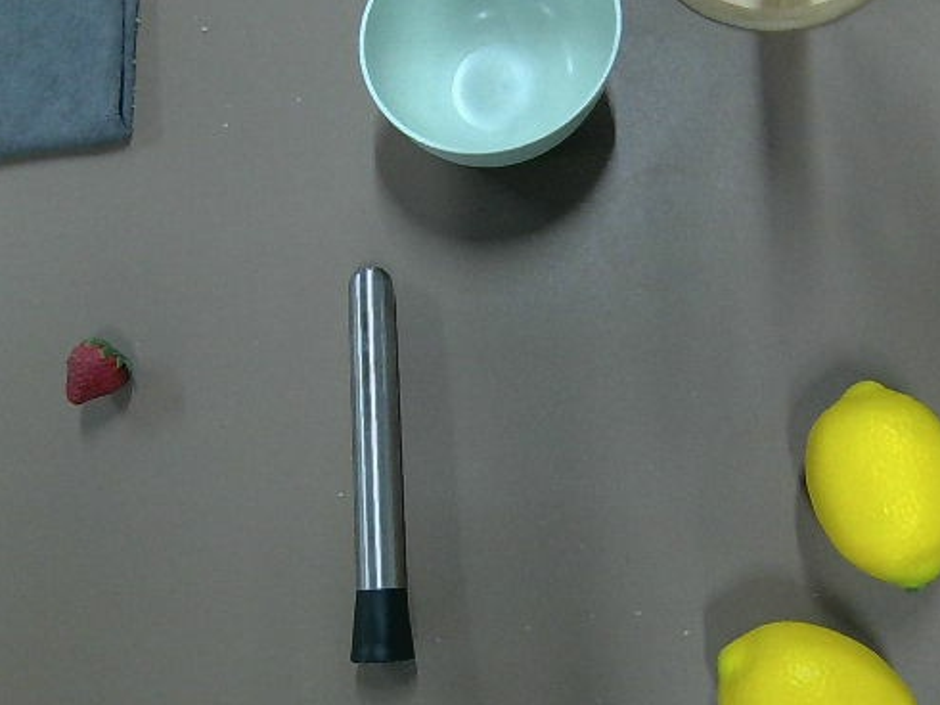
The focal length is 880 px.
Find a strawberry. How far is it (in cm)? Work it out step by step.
Position in the image: (98, 370)
Edge pixels: (68, 377), (124, 357)
Size in the image = √((124 - 68)² + (377 - 357)²) = 59 px
True size ≈ 3.1 cm
Distance from the camera = focal length · true size / size in the image = 880 · 3.1 / 59 = 46.2 cm
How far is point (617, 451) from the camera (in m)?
0.455
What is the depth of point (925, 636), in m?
0.415
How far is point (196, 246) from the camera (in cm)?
51.8
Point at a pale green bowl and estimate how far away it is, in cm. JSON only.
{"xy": [489, 50], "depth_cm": 50.0}
